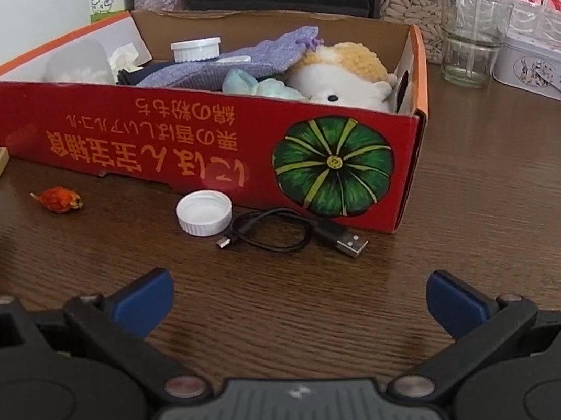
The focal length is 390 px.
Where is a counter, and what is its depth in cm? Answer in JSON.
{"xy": [536, 222], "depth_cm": 21.8}
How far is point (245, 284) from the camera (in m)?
0.176
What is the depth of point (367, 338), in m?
0.153
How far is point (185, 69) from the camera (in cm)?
27.4
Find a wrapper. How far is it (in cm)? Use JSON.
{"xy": [58, 199], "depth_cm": 20.5}
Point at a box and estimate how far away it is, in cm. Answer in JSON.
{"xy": [206, 143], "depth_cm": 19.9}
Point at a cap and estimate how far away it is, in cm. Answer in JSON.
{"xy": [204, 214], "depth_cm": 20.3}
